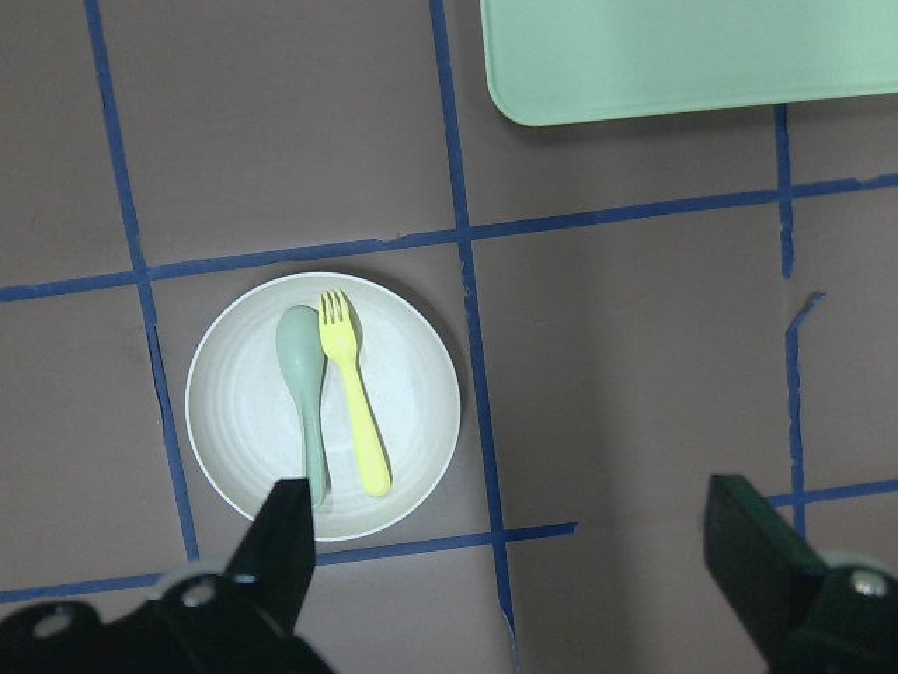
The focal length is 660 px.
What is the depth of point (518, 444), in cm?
50.3
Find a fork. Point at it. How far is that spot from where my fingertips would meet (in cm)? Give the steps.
Where the fingertips would meet: at (507, 494), depth ≈ 15.9 cm
Fork: at (334, 323), depth ≈ 47.1 cm
Ahead = object depth − fingertip depth = 47.1 − 15.9 = 31.2 cm
Right of the fingertips ≈ -10.2 cm
Down from the fingertips ≈ -4.7 cm
Total distance = √(ahead² + right² + down²) = √(31.2² + (-10.2)² + (-4.7)²) = 33.2 cm
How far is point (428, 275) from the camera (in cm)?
48.5
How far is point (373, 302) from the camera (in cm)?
48.3
